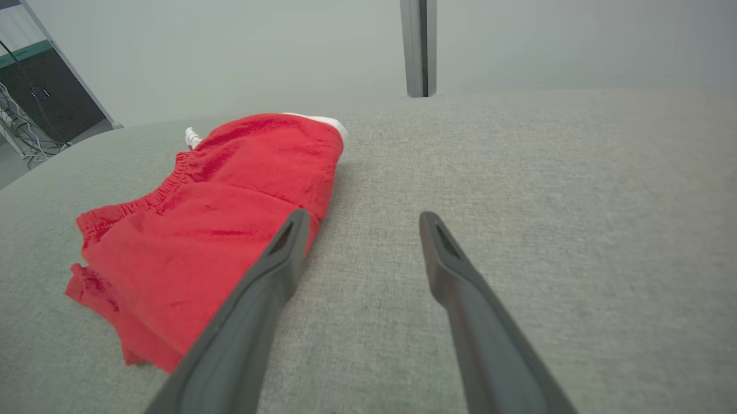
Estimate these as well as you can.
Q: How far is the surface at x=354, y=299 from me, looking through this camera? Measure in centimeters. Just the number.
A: 14.8
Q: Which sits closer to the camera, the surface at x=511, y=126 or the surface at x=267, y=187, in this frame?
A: surface at x=267, y=187
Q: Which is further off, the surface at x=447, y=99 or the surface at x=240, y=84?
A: surface at x=240, y=84
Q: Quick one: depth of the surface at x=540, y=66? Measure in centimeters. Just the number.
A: 53.7
